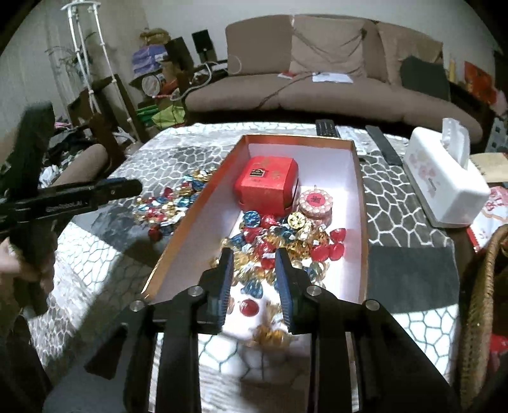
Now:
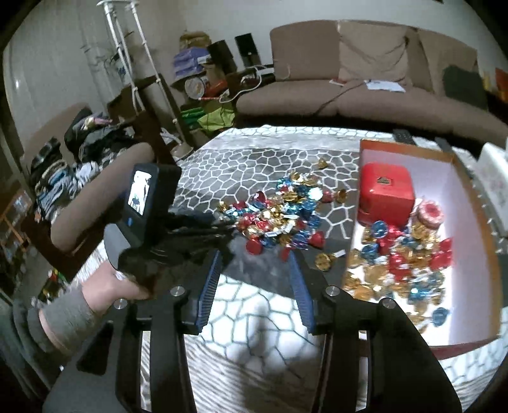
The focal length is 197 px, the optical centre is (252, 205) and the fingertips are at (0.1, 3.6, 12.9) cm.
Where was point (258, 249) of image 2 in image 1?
[157, 236]
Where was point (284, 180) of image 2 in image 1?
[188, 177]
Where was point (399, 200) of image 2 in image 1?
[269, 191]
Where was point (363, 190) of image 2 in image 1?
[236, 183]
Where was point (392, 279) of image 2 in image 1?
[253, 267]
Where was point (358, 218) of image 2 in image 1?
[242, 208]
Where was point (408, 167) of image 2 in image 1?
[296, 158]
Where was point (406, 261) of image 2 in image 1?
[276, 250]
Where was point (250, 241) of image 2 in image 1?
[151, 230]
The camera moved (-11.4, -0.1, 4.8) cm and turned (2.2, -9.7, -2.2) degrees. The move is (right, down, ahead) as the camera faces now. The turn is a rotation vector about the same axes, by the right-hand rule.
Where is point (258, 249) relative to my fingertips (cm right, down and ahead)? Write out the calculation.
In image 1: (157, 236)
Lens distortion: too large to triangulate
Depth by eye ≈ 25.5 cm
Right of the camera = (x - centre x) × depth / focal length = (258 - 252) × 25.5 / 197 = 0.8 cm
Down from the camera = (y - centre y) × depth / focal length = (249 - 205) × 25.5 / 197 = 5.7 cm
From the fingertips = (right, down, depth) - fingertips = (0.8, 5.7, 25.5) - (0.1, 3.6, 12.9) = (0.7, 2.1, 12.6) cm
Between the fingers? no
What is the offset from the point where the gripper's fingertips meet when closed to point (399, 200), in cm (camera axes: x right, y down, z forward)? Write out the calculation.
In image 1: (269, 191)
Lens distortion: too large to triangulate
Depth by eye ≈ 18.5 cm
Right of the camera ≈ 17.4 cm
Down from the camera ≈ -0.5 cm
From the fingertips = (right, down, depth) - fingertips = (17.4, -0.5, 18.5) - (0.1, 3.6, 12.9) = (17.3, -4.1, 5.6) cm
Between the fingers? no
